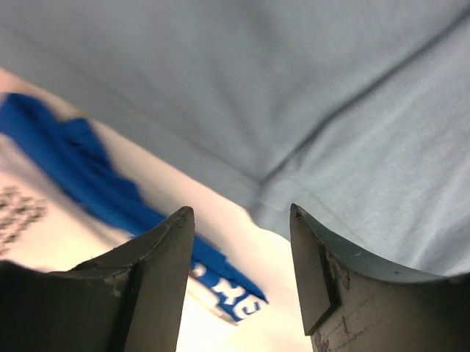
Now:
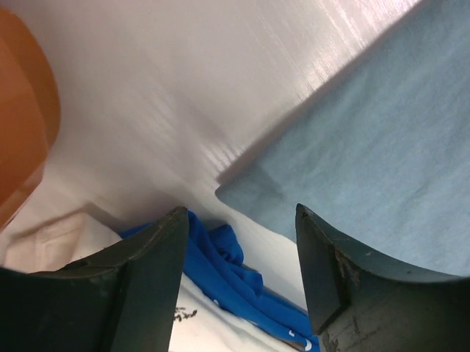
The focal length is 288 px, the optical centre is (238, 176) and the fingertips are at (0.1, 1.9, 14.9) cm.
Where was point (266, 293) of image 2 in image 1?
[139, 200]
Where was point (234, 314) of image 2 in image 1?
[104, 220]
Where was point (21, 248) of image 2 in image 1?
out of view
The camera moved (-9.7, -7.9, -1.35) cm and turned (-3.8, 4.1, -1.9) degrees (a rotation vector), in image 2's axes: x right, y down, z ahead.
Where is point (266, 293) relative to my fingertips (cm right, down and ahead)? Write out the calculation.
Match in image 1: (139, 200)
Lens distortion: small
With the camera's turn undone = (139, 200) rotated by (3.8, -4.1, 1.9) degrees = (115, 178)
Shift in x = 115 - 266 = -151 px
Pixels from centre = 115 - 238 = -123 px
Depth = (focal length * move right - pixels from centre * move ahead) / shift = (288 * (-9.7) - (-123) * (-1.35)) / (-151) = (-2793.6 - 166.05) / (-151) = -2959.65 / (-151) = 19.6 cm
Right of the camera = (x - centre x) * depth / focal length = (266 - 238) * 19.6 / 288 = 1.9 cm
Down from the camera = (y - centre y) * depth / focal length = (293 - 176) * 19.6 / 288 = 8.0 cm
Offset = (right, down, depth) - fingertips = (1.9, 8.0, 19.6) - (0.1, 1.9, 14.9) = (1.8, 6.1, 4.7) cm
Is that point where the fingertips would close? no
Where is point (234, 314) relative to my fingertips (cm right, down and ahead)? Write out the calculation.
Match in image 1: (104, 220)
Lens distortion: small
With the camera's turn undone = (104, 220) rotated by (3.8, -4.1, 1.9) degrees = (78, 197)
Shift in x = 78 - 234 = -156 px
Pixels from centre = 78 - 238 = -160 px
Depth = (focal length * move right - pixels from centre * move ahead) / shift = (288 * (-9.7) - (-160) * (-1.35)) / (-156) = (-2793.6 - 216) / (-156) = -3009.6 / (-156) = 19.3 cm
Right of the camera = (x - centre x) * depth / focal length = (234 - 238) * 19.3 / 288 = -0.3 cm
Down from the camera = (y - centre y) * depth / focal length = (314 - 176) * 19.3 / 288 = 9.2 cm
Offset = (right, down, depth) - fingertips = (-0.3, 9.2, 19.3) - (0.1, 1.9, 14.9) = (-0.4, 7.3, 4.4) cm
Is that point where the fingertips would close? no
